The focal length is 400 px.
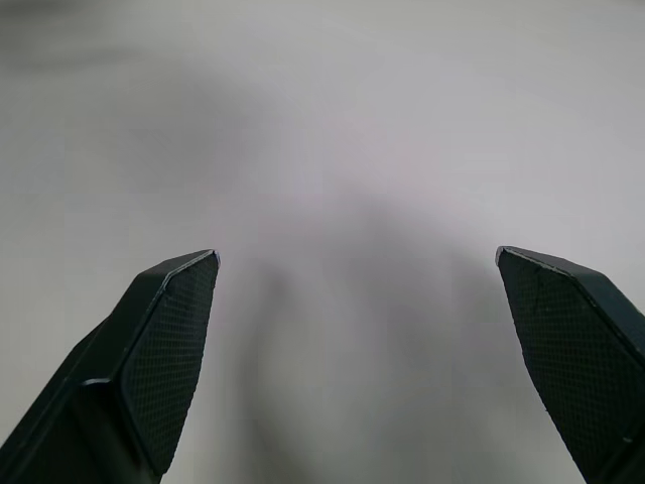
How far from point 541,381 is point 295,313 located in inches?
2.62

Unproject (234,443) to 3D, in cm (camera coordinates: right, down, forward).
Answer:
(-2.1, 5.0, 9.8)

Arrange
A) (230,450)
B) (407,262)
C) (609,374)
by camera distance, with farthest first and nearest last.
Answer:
1. (407,262)
2. (230,450)
3. (609,374)

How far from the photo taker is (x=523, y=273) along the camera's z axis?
0.284 ft

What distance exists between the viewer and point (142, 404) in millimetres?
61

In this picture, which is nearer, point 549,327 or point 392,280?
point 549,327

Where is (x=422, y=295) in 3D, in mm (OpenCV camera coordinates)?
(31, 16, 119)

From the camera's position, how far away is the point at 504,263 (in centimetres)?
9.5

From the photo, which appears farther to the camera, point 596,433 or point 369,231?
point 369,231

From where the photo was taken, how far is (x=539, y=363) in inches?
3.17

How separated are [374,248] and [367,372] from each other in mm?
41

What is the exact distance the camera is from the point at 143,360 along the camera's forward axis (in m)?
0.061

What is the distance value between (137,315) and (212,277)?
0.107 feet

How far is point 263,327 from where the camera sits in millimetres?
118

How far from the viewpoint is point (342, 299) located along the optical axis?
123mm

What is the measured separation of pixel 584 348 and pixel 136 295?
76mm

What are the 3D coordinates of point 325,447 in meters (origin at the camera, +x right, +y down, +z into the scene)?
(0.002, 0.052, 0.100)

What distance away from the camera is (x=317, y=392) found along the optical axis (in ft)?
0.354

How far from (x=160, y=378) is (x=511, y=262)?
7.8 centimetres

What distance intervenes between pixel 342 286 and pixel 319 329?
1.6 centimetres

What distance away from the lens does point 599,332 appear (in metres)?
0.063

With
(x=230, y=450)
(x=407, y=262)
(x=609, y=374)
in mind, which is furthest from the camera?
(x=407, y=262)
